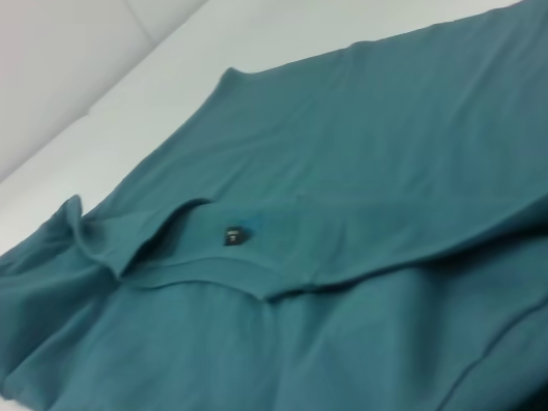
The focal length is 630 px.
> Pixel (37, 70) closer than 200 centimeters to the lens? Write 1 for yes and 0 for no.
1
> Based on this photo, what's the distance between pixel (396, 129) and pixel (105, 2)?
roughly 77.9 centimeters
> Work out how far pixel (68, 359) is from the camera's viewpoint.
roughly 43.2 centimeters
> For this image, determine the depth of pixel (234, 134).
roughly 60.5 centimeters
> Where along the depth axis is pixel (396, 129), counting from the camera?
roughly 46.4 centimeters
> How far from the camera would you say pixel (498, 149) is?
roughly 38.9 centimeters
